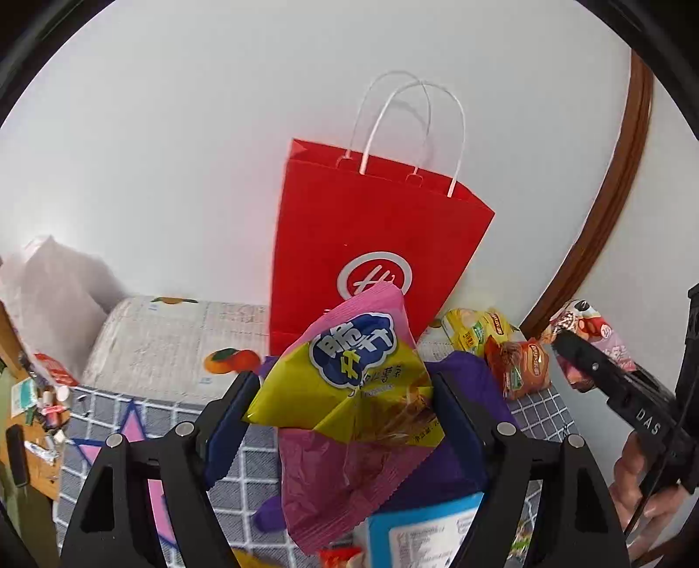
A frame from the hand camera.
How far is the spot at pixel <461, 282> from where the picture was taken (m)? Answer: 0.494 m
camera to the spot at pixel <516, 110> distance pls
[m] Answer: 0.264 m
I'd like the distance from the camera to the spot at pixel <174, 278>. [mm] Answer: 373 mm
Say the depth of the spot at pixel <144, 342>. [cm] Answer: 31.3 cm
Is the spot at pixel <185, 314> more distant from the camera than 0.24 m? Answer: yes
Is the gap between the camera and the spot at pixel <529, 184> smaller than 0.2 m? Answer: no
